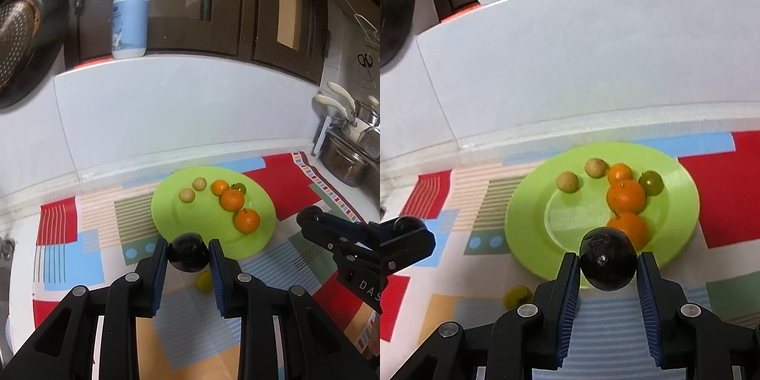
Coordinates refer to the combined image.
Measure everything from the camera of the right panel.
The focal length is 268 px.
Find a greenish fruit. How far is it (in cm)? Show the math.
Pixel: (653, 182)
Edge pixels: (645, 172), (659, 194)
Apparent span = sqrt((659 - 645)^2 + (194 - 172)^2) = 26 px
Real span: about 2.9 cm
Distance from the camera = focal length * real span / apparent span = 268 * 2.9 / 26 = 29.9 cm
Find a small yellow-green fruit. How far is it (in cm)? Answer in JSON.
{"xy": [518, 296], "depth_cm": 21.0}
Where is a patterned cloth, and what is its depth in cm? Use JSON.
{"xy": [755, 193], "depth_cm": 29.0}
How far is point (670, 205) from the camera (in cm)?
28.1
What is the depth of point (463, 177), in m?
0.381
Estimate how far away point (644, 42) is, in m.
0.299
